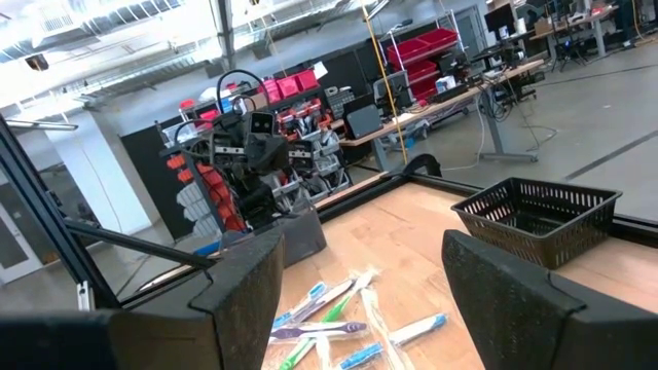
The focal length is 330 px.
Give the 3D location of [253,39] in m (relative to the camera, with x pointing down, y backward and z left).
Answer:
(-2.148, -4.810, 1.127)

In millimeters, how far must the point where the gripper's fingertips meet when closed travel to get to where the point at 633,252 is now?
370

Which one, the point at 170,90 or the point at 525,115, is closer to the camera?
the point at 525,115

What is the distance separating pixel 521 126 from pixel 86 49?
16.868 ft

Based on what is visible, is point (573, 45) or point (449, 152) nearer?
point (449, 152)

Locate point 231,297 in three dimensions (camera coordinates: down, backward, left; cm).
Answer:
(2.1, -6.4, 1.9)

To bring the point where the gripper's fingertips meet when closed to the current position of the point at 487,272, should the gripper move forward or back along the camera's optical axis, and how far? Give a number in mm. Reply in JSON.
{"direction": "back", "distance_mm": 30}

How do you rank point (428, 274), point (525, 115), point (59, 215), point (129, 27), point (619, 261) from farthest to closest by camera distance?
point (525, 115)
point (129, 27)
point (59, 215)
point (428, 274)
point (619, 261)

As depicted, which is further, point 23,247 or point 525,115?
point 23,247

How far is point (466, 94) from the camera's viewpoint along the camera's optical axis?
2603 millimetres

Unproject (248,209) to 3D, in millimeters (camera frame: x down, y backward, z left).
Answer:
(49, -715, 178)

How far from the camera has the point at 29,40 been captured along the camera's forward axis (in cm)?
310.7

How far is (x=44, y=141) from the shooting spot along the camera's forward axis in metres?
4.542

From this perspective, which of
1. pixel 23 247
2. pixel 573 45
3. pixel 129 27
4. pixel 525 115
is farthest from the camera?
pixel 573 45

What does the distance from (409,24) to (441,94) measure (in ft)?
10.092

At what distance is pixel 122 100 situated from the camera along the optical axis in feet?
15.713

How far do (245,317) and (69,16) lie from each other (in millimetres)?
4262

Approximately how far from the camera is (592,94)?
12.852ft

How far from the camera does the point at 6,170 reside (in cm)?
60.2

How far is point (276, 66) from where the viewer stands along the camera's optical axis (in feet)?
16.524

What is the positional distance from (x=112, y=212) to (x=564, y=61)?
24.637 feet

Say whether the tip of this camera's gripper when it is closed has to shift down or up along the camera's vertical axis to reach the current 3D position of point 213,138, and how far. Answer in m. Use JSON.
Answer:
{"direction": "up", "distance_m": 0.097}

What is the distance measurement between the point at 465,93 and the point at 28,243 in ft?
18.549

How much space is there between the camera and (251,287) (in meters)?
0.074

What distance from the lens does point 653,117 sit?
268.2 centimetres

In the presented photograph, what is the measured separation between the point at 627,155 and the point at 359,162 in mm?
2778

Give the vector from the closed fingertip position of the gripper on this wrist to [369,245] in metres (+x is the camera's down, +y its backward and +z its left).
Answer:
(0.084, -0.470, -0.057)
